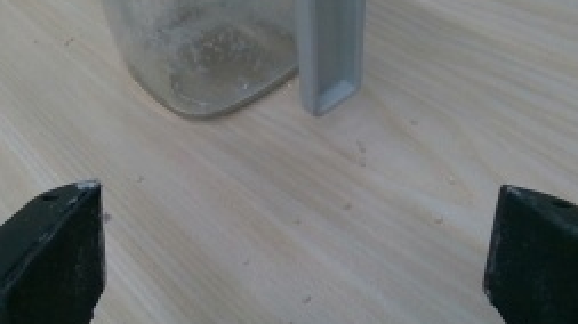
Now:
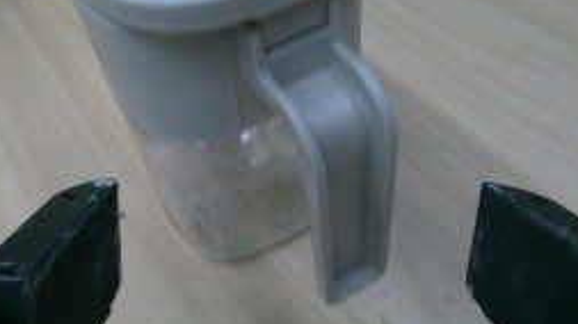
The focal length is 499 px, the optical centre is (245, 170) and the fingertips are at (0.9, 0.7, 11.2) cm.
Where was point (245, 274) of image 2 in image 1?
[227, 128]
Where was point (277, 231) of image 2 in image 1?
[257, 82]
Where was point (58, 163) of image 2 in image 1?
[20, 65]
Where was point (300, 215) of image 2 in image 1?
[282, 62]
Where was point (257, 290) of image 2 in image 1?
[241, 138]
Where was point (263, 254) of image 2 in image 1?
[242, 109]
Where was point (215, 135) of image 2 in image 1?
out of view
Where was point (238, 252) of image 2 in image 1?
[218, 107]
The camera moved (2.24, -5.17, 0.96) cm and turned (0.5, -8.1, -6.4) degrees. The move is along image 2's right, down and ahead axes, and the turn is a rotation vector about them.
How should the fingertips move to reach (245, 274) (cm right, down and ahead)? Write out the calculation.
Match in image 1: (227, 128)
Lens distortion: small
With the camera's turn undone = (227, 128) rotated by (-0.5, 8.1, 6.4) degrees = (302, 134)
Disparity in y = 134 - 274 = -140 px
Pixels from centre = 134 - 170 = -36 px
Depth = (focal length * move down - pixels from centre * move ahead) / disparity = (499 * (-5.17) - (-36) * 0.96) / (-140) = (-2579.83 - (-34.56)) / (-140) = -2545.27 / (-140) = 18.2 cm
Right of the camera = (x - centre x) * depth / focal length = (245 - 245) * 18.2 / 499 = 0.0 cm
Down from the camera = (y - centre y) * depth / focal length = (274 - 170) * 18.2 / 499 = 3.8 cm
From the fingertips = (right, down, depth) - fingertips = (0.0, 3.8, 18.2) - (0.9, 0.7, 11.2) = (-0.9, 3.1, 7.0) cm
Between the fingers? no
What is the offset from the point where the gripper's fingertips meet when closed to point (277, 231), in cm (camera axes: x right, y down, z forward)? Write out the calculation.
Match in image 1: (257, 82)
Lens distortion: small
With the camera's turn undone = (257, 82) rotated by (-0.5, 8.1, 6.4) degrees = (338, 91)
Disparity in y = 91 - 231 = -140 px
Pixels from centre = 91 - 170 = -79 px
Depth = (focal length * move down - pixels from centre * move ahead) / disparity = (499 * (-5.17) - (-79) * 0.96) / (-140) = (-2579.83 - (-75.84)) / (-140) = -2503.99 / (-140) = 17.9 cm
Right of the camera = (x - centre x) * depth / focal length = (277 - 245) * 17.9 / 499 = 1.1 cm
Down from the camera = (y - centre y) * depth / focal length = (231 - 170) * 17.9 / 499 = 2.2 cm
From the fingertips = (right, down, depth) - fingertips = (1.1, 2.2, 17.9) - (0.9, 0.7, 11.2) = (0.2, 1.5, 6.7) cm
Between the fingers? no
